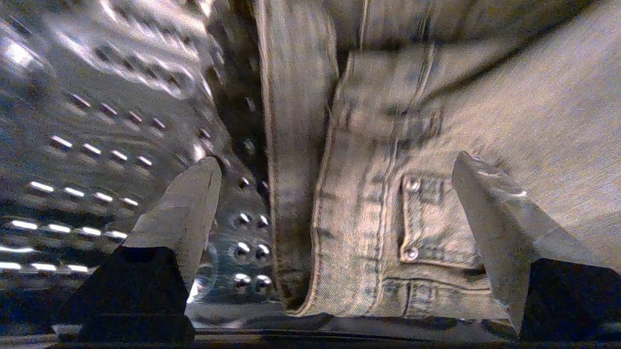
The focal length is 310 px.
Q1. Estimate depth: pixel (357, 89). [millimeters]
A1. 144 mm

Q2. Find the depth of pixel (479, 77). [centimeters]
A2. 15.0 cm

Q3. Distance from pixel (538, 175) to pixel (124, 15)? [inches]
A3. 8.3 in

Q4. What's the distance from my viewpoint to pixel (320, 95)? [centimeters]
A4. 14.9 cm

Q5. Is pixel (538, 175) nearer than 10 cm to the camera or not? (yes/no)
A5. No

